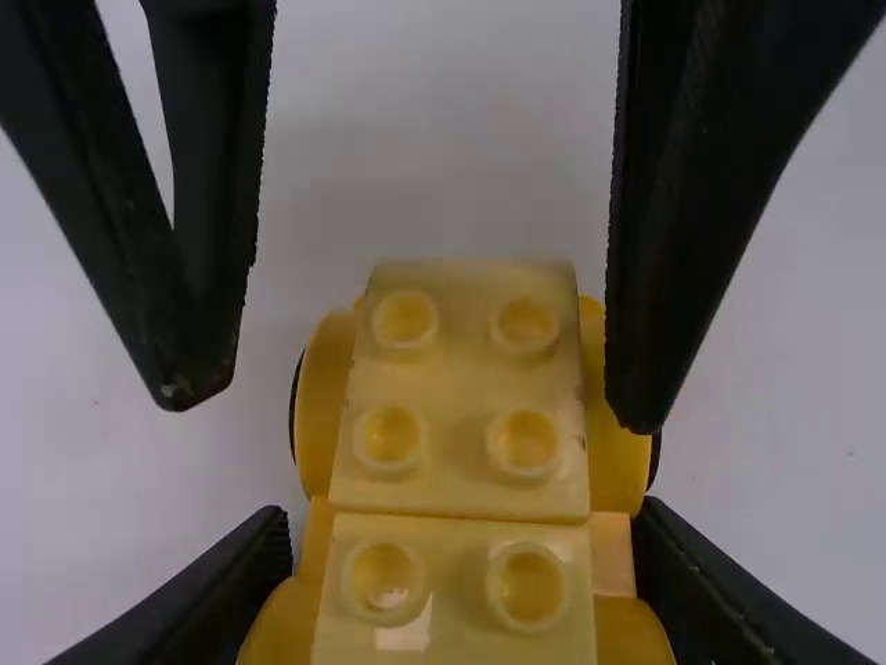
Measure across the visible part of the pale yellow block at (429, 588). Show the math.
True size ≈ 3.1 cm
Opposite edges: (323, 588), (591, 588)
Size in pixels = 591 - 323 = 268 px
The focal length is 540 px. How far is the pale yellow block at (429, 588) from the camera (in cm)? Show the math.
Distance from the camera = focal length * true size / size in pixels = 540 * 3.1 / 268 = 6.2 cm
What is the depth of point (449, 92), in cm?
17.1
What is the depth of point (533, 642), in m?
0.06
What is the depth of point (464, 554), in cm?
6.3
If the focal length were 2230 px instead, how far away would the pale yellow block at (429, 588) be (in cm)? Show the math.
Distance from the camera = focal length * true size / size in pixels = 2230 * 3.1 / 268 = 25.8 cm
